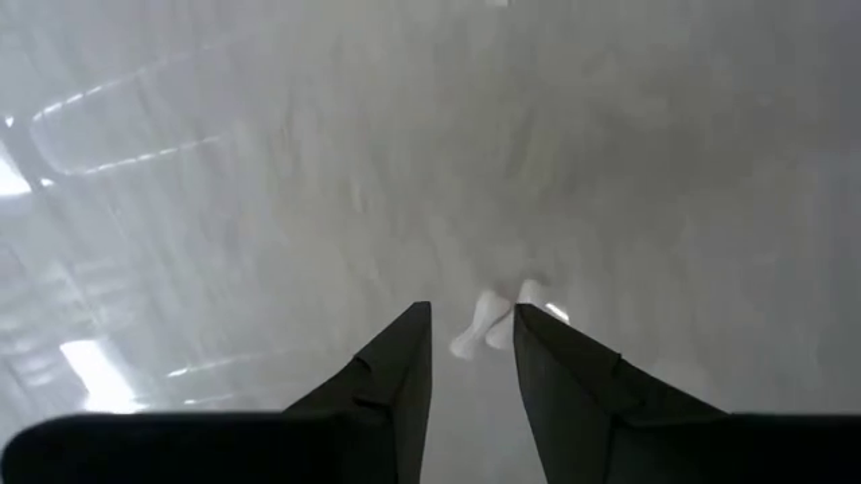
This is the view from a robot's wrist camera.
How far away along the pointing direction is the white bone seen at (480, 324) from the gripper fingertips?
1.0in

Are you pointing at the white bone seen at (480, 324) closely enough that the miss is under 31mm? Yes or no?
yes

